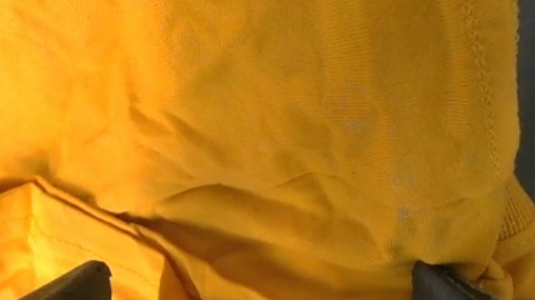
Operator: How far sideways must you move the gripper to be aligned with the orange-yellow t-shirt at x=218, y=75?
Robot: Should be 0.9 centimeters to the left.
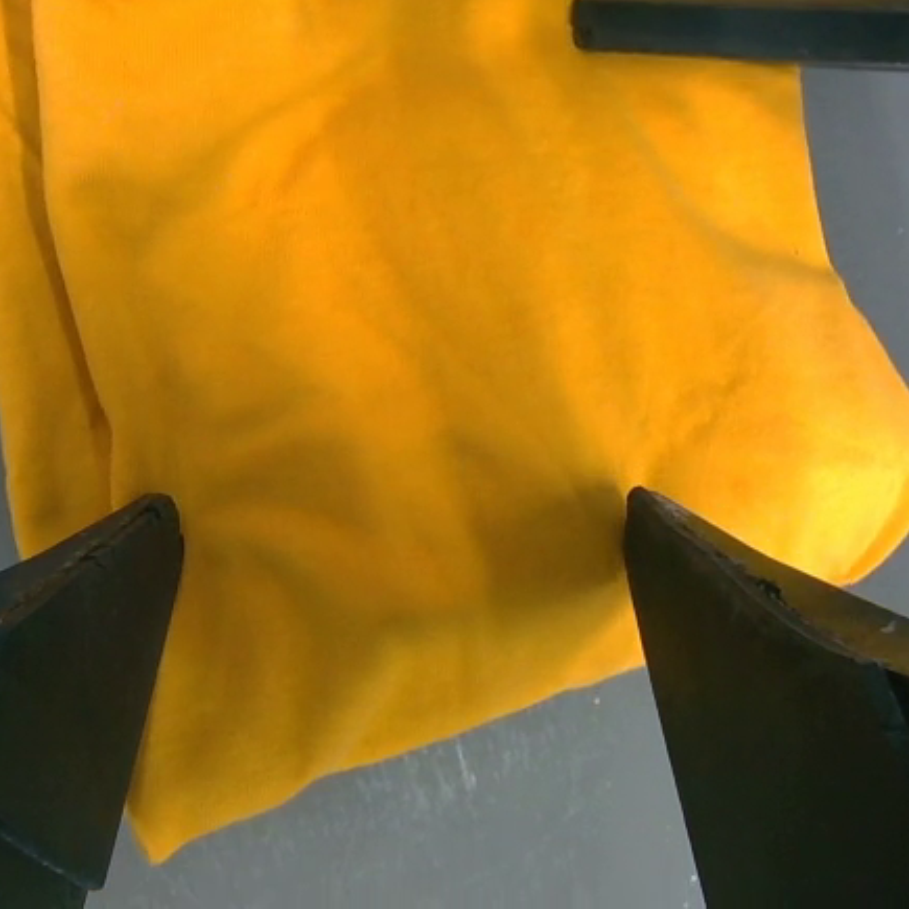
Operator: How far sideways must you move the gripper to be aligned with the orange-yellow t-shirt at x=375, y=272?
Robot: Should be 0.5 centimeters to the left.
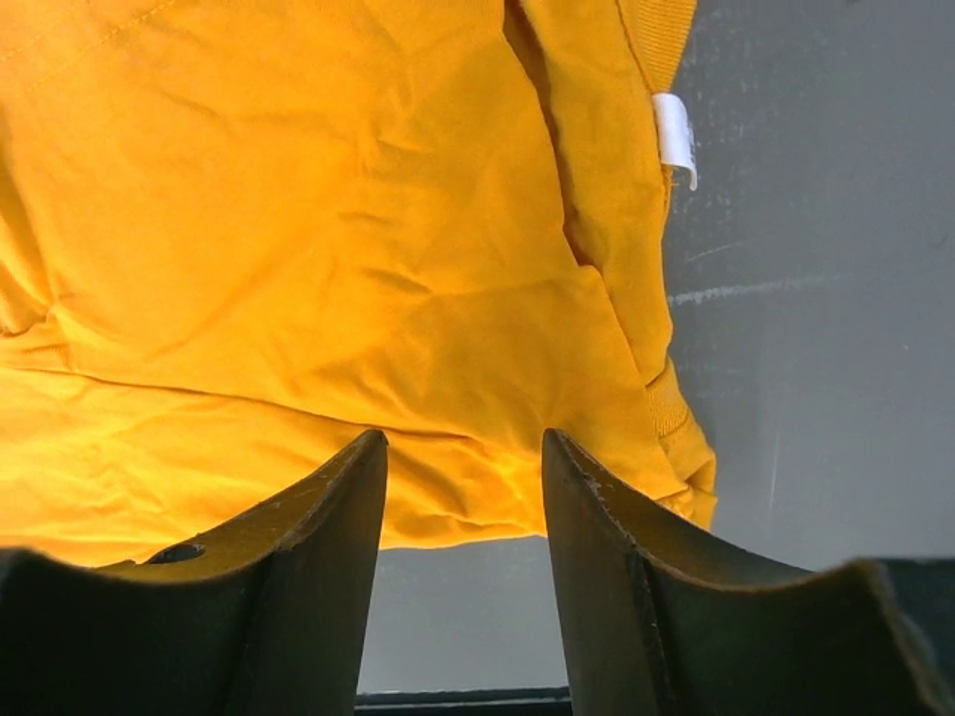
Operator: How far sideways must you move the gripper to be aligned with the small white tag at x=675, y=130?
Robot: Should be 4.4 centimeters to the right.
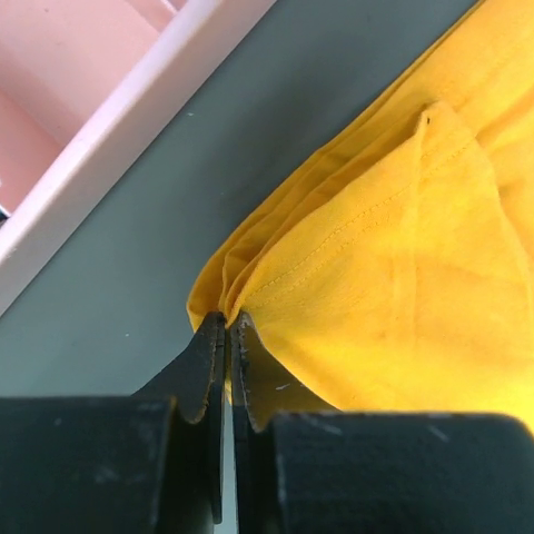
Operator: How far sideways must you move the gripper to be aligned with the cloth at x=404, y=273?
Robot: Should be 6.8 centimeters to the right.
